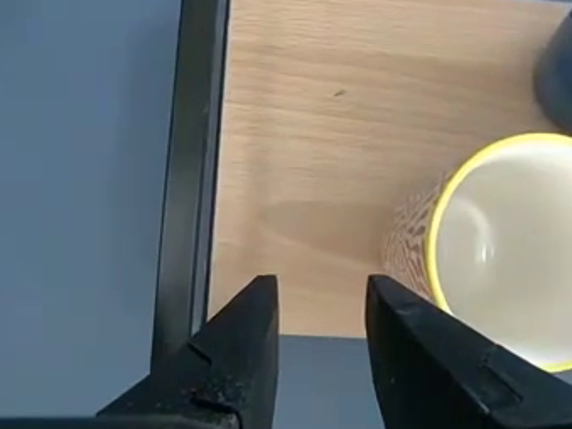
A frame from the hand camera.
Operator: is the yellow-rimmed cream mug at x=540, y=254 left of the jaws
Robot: no
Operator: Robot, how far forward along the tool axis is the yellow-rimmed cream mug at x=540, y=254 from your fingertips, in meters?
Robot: 0.131 meters.
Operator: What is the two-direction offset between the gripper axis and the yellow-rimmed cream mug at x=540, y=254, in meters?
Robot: 0.107 meters to the right, 0.048 meters down.
